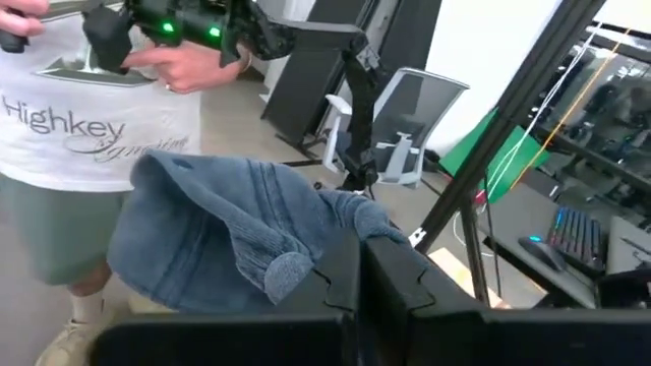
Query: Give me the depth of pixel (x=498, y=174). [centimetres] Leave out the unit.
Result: 285.2
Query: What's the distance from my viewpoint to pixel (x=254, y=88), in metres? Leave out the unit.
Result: 3.913
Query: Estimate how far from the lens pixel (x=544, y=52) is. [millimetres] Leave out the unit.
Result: 537
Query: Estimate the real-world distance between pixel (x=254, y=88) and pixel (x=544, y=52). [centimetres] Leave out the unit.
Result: 371.6
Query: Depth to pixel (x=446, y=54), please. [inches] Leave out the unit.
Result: 120.6
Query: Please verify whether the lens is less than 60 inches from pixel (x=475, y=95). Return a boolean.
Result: false
